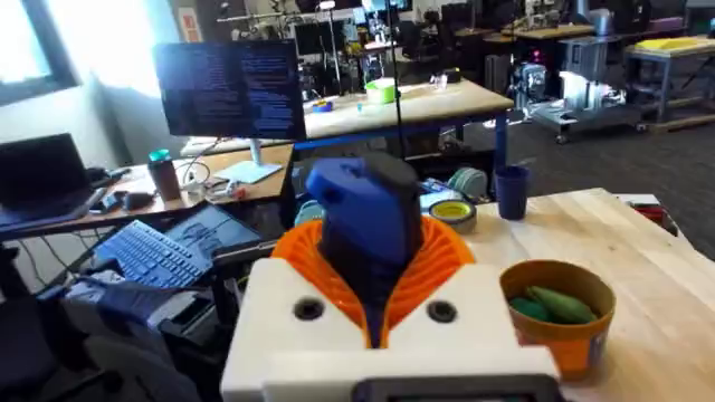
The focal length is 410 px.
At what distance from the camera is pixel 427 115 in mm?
2329

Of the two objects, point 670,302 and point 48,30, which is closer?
point 670,302

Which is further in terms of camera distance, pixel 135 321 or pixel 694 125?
pixel 694 125

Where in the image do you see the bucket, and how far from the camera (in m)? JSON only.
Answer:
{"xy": [582, 342], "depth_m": 0.493}

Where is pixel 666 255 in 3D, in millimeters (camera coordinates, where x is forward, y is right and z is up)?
(711, 529, -105)

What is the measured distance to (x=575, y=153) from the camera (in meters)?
3.427

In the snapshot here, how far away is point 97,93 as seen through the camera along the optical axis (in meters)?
3.150

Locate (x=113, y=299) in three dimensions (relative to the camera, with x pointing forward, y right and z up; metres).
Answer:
(0.469, -0.287, -0.121)

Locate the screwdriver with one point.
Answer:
(369, 218)

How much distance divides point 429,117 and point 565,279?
183.5 cm

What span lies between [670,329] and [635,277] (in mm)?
120

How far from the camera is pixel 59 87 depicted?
279.8cm

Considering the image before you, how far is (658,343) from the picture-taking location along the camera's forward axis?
0.547m

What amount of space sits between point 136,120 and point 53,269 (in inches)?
51.35

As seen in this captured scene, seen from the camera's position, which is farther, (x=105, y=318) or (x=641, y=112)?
(x=641, y=112)

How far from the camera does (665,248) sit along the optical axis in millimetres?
728

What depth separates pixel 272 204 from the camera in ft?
5.534

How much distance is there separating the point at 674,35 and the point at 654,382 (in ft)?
15.623

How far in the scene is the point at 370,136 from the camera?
224.7 cm
